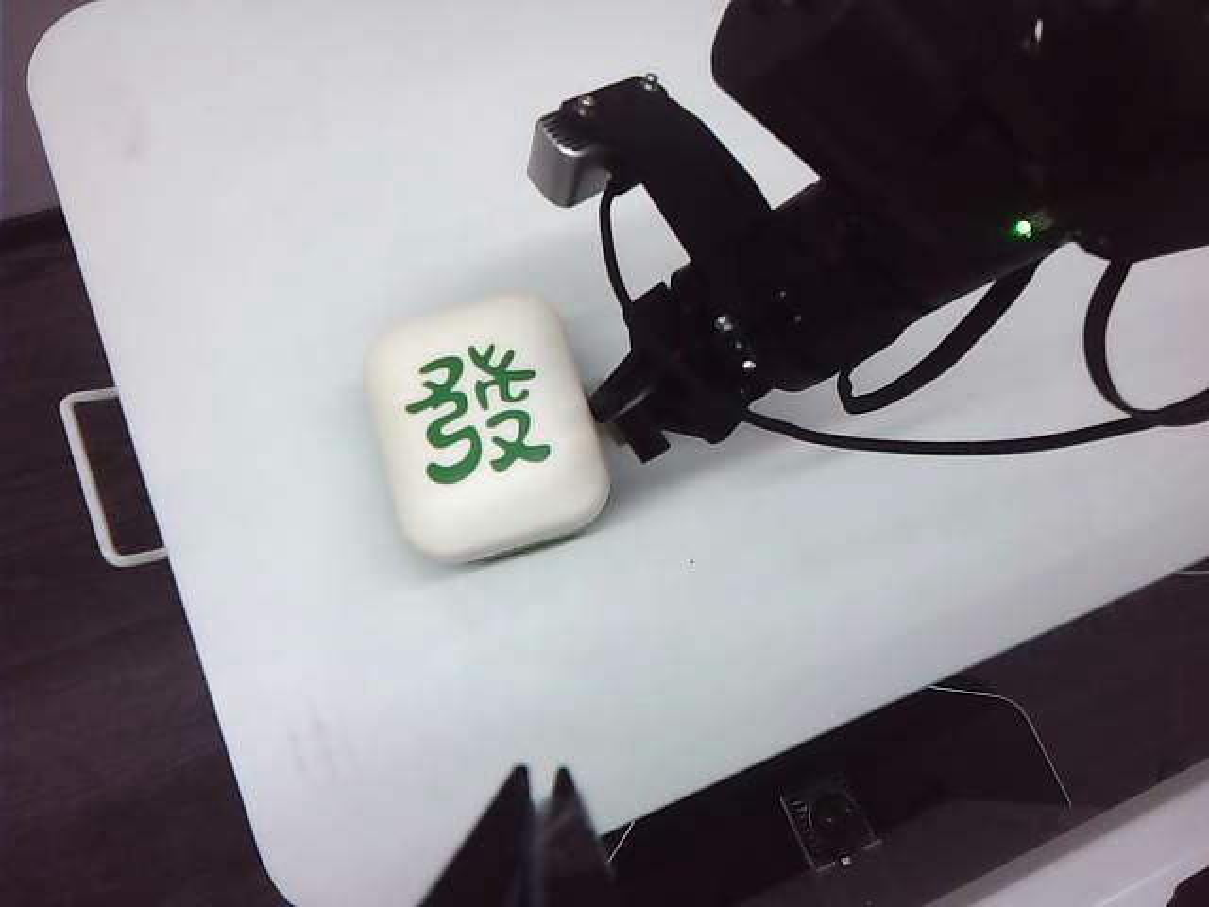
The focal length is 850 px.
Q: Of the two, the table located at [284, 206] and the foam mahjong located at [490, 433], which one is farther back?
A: The table, it's more distant.
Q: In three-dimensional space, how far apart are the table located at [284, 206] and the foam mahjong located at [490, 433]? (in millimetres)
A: Estimated: 181 mm.
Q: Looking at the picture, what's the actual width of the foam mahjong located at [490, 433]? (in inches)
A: roughly 3.3 in
